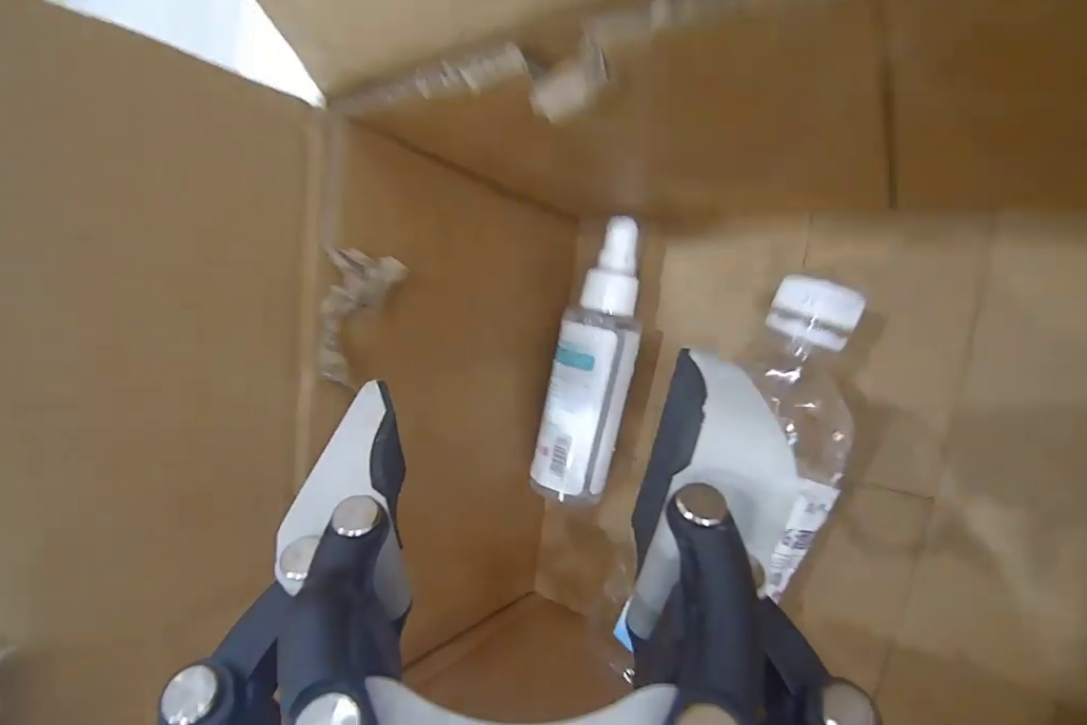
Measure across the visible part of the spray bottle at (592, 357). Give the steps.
Real size ≈ 4.0 cm
Endpoints: (555, 350), (635, 367)
Size in the image = √((635 − 555)² + (367 − 350)²) = 82 px
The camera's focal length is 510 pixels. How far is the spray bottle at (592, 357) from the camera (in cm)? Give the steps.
Distance from the camera = focal length × real size / size in the image = 510 × 4.0 / 82 = 24.9 cm
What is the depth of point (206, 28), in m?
1.870
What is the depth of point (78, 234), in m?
0.118
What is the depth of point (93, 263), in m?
0.122
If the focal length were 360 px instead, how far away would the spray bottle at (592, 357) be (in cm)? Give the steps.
Distance from the camera = focal length × real size / size in the image = 360 × 4.0 / 82 = 17.6 cm
